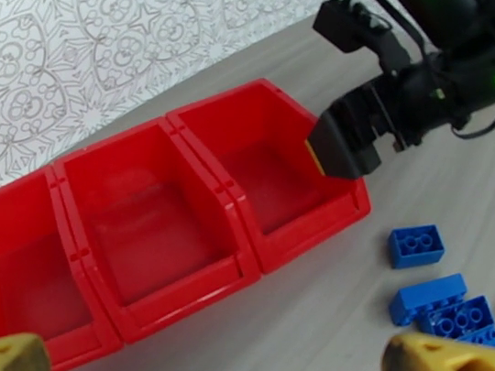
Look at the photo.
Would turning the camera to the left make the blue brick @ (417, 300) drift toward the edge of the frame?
yes
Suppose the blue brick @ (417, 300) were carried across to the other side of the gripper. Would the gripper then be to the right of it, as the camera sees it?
yes
